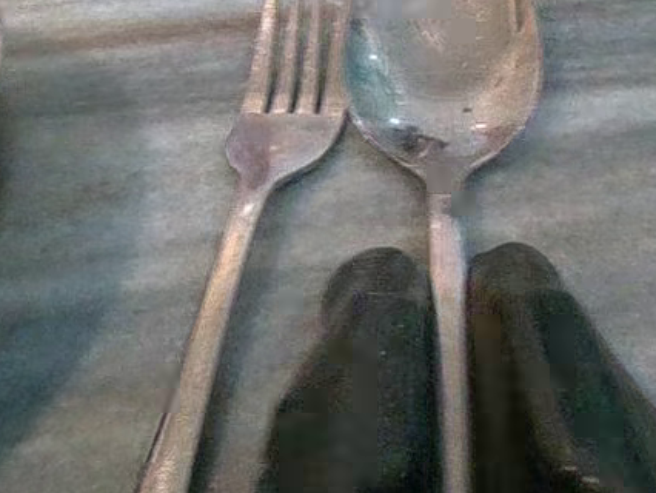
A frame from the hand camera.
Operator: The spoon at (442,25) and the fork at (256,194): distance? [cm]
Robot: 5.3 centimetres.
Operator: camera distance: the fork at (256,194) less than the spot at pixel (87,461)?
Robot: No.
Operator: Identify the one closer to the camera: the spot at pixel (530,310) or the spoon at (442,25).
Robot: The spot at pixel (530,310).
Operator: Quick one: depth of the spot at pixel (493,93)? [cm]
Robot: 12.5 centimetres.
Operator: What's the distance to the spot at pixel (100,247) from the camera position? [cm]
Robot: 11.5 centimetres.
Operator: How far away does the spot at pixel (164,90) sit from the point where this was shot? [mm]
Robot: 139 millimetres.
